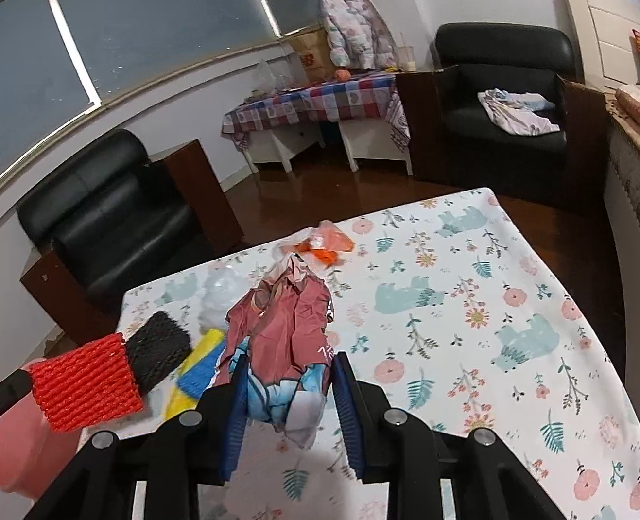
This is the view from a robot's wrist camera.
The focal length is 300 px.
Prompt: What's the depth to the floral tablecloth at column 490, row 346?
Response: About 0.19 m.

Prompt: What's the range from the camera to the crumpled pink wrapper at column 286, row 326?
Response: About 0.12 m.

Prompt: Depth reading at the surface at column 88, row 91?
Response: About 1.12 m.

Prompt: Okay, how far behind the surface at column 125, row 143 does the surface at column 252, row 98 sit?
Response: About 0.63 m.

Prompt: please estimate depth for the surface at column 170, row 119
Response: About 1.60 m.

